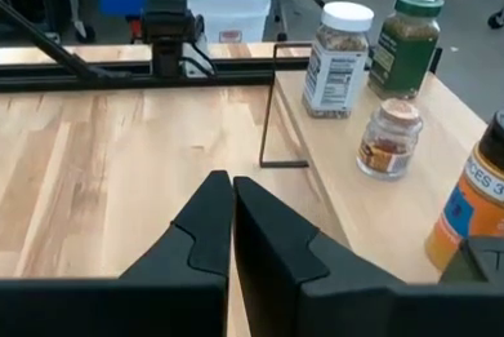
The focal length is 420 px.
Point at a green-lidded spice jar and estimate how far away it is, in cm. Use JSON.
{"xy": [410, 34], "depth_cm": 41.7}
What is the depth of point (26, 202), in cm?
52.8
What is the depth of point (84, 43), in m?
2.666
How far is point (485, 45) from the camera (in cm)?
278.6
